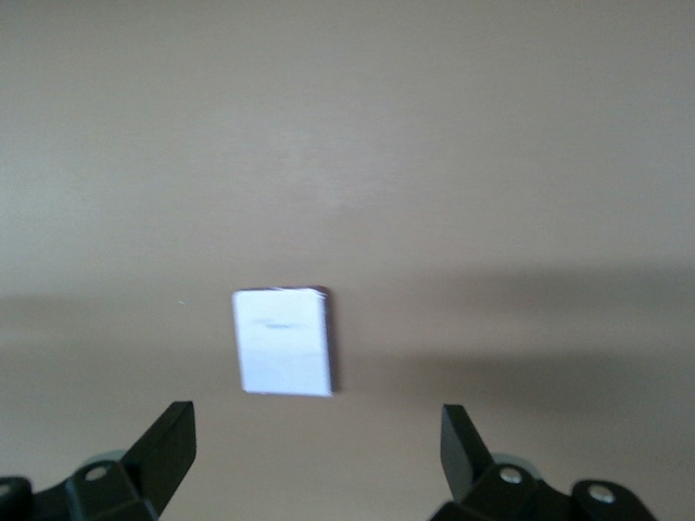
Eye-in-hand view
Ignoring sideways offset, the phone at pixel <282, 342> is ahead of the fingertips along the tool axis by 15.8 centimetres.
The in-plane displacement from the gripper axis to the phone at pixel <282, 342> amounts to 3.9 centimetres to the left and 2.0 centimetres down.
